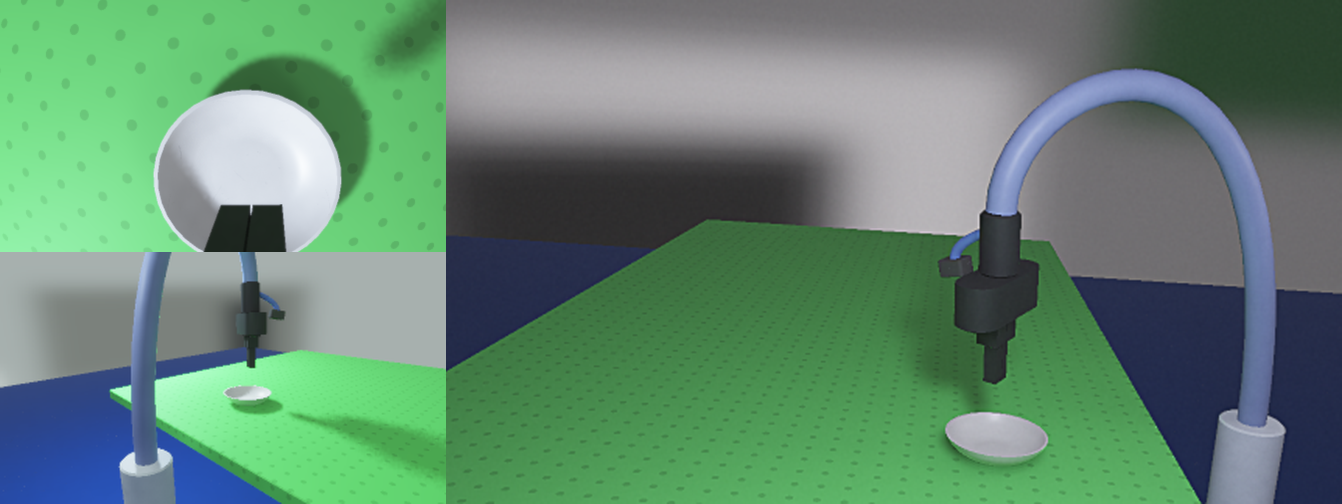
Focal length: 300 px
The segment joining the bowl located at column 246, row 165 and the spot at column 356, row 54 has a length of 5 in.
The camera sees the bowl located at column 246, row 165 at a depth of 9 in.
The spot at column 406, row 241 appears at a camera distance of 9 in.
